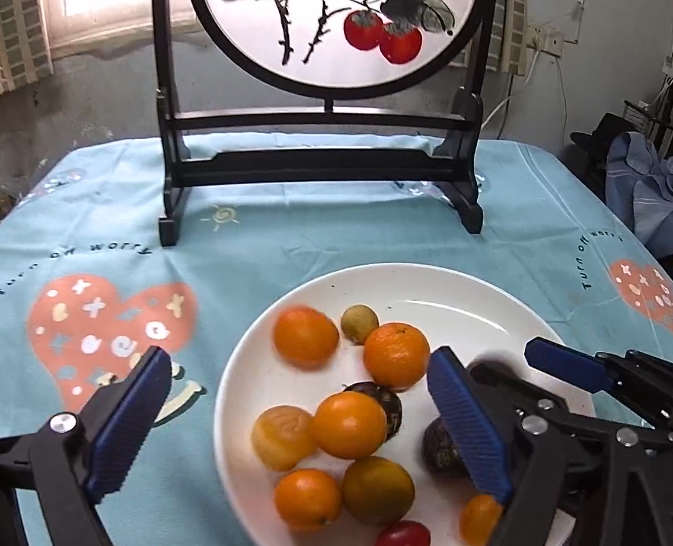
Does pixel (218, 271) sit beyond the 29 in mark from the camera? Answer yes or no.
No.
Work out how far pixel (218, 271) is from pixel (583, 343).
13.6 in.
Work out how far pixel (31, 209) is from pixel (299, 87).
14.8 in.
